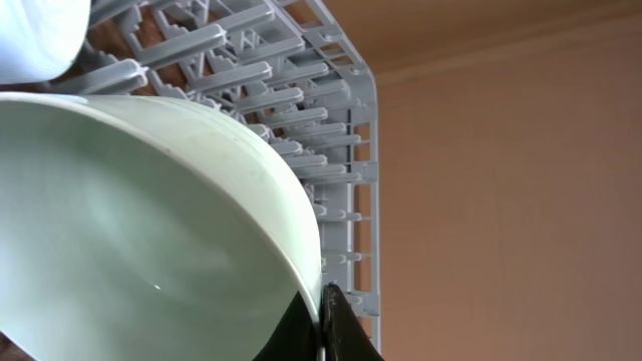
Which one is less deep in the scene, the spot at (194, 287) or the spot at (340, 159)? The spot at (194, 287).
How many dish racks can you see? Just one.
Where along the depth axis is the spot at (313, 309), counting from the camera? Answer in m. Approx. 0.073 m.
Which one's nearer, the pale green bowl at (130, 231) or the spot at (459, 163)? The pale green bowl at (130, 231).
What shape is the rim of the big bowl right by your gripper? The bowl's rim is rounded.
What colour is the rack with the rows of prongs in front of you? The rack is light grey.
